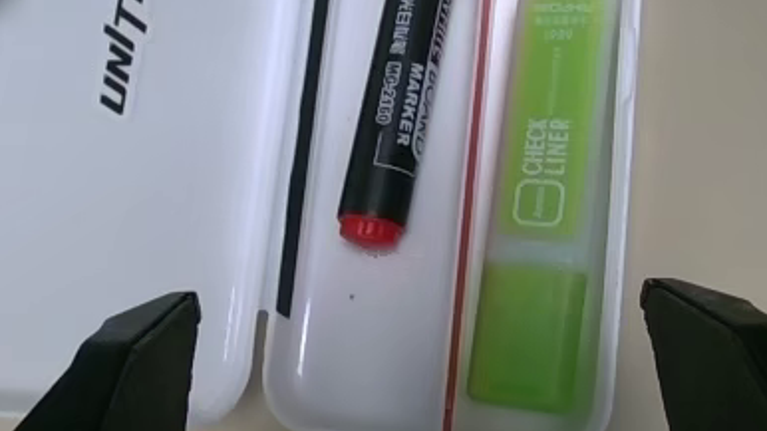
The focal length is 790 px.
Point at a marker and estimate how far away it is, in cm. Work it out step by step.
Position in the image: (404, 64)
Edge pixels: (379, 23), (445, 37)
Span in the image = sqrt((445 - 379)^2 + (37 - 23)^2) = 67 px
Actual span: about 1.8 cm
Depth = focal length * actual span / span in the image = 790 * 1.8 / 67 = 21.2 cm
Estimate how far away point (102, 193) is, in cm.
18.1
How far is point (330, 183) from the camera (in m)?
0.211
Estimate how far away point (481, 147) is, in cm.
20.3
